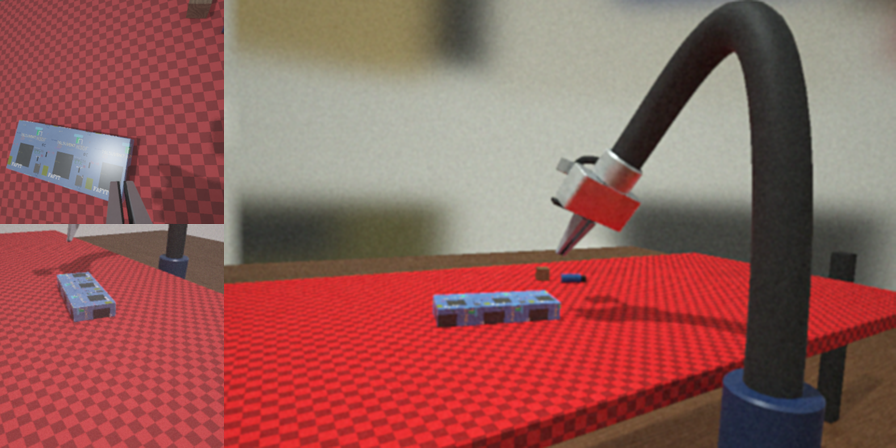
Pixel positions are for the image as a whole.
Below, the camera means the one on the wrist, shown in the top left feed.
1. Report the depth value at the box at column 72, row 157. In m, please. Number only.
0.207
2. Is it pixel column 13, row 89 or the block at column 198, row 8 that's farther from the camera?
pixel column 13, row 89
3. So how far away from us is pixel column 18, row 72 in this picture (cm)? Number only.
31.0
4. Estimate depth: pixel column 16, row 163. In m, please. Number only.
0.230
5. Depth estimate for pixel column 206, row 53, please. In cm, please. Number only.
21.3
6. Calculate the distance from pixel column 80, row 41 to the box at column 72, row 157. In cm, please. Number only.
20.2
